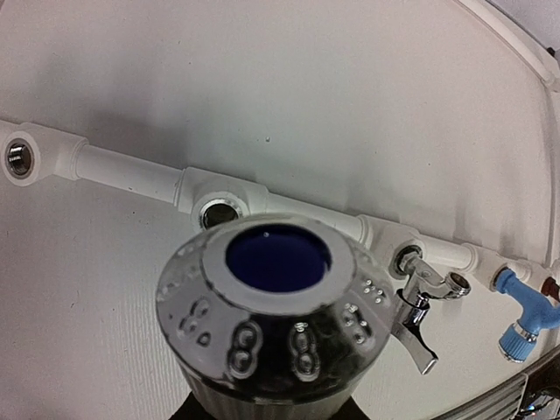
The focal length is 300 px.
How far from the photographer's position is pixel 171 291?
0.203 feet

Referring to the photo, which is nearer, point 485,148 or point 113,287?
point 113,287

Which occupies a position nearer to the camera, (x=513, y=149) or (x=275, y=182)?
(x=275, y=182)

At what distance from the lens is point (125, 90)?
0.731 feet

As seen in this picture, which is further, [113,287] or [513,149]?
[513,149]

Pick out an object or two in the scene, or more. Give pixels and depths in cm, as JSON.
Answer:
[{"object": "blue-capped faucet", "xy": [280, 306], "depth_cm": 5.4}, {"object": "empty socket", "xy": [219, 213], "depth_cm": 19.2}]

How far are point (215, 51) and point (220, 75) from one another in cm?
2.7

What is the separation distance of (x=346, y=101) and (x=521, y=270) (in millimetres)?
370

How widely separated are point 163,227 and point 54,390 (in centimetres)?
19.8

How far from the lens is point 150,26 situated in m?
0.230

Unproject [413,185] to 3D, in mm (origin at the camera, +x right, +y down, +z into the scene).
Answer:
(149, -21, 292)

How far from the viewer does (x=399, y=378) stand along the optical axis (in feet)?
0.913

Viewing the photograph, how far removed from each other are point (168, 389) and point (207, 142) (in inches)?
8.66

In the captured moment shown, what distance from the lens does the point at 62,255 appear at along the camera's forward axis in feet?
0.665

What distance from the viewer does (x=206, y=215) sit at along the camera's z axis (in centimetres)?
19.3

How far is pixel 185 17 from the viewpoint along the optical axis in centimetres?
23.9

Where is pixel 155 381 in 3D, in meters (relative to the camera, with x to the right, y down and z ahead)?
(-0.103, 0.154, 0.216)

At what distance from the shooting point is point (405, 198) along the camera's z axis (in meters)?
0.288
